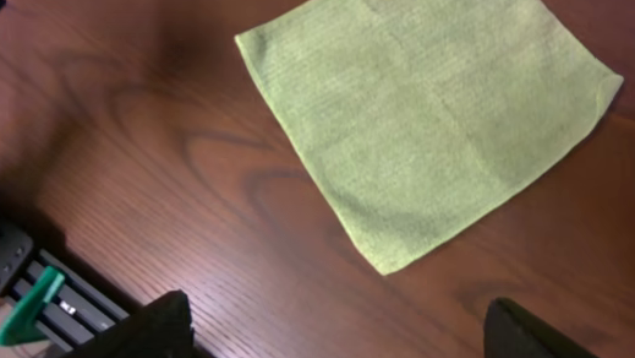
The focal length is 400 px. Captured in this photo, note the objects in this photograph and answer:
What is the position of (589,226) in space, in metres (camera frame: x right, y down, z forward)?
(0.246, 0.043, 0.345)

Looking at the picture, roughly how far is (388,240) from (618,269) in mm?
202

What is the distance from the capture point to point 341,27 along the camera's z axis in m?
0.44

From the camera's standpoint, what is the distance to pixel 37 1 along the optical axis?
524 mm

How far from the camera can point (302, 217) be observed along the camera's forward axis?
0.39 meters

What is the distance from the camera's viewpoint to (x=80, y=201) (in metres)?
0.44

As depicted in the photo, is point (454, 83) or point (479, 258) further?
point (454, 83)

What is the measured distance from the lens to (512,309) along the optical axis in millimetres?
81

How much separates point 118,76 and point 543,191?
1.564ft

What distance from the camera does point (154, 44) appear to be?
0.48m

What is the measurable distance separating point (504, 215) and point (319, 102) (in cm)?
21.2

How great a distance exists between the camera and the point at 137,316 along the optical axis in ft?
0.27

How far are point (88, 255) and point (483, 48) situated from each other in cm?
46.4

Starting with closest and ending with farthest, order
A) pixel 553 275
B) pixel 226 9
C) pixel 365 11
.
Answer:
pixel 553 275 < pixel 365 11 < pixel 226 9

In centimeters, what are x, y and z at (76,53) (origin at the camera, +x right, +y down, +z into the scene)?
(-29.2, -15.2, 49.2)

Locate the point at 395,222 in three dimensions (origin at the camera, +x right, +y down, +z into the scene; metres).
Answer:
(0.073, 0.040, 0.367)

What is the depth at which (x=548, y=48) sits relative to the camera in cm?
39.2

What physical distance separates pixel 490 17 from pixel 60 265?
506 millimetres

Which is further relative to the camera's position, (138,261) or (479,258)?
(138,261)

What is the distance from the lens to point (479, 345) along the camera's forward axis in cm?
33.7

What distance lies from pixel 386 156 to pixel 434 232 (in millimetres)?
88

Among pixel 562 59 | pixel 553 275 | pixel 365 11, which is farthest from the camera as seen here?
pixel 365 11

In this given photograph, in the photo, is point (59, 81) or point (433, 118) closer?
point (433, 118)
